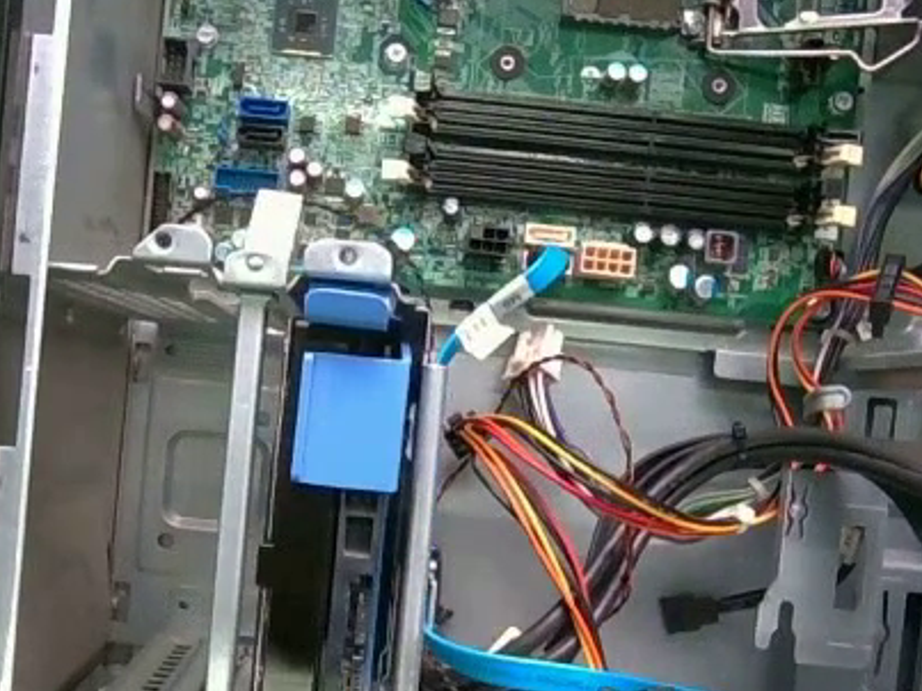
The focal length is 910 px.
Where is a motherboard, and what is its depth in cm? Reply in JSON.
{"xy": [451, 51], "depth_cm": 31.9}
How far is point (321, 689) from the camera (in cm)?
18.6
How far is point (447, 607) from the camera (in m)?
0.34
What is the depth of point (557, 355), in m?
0.32
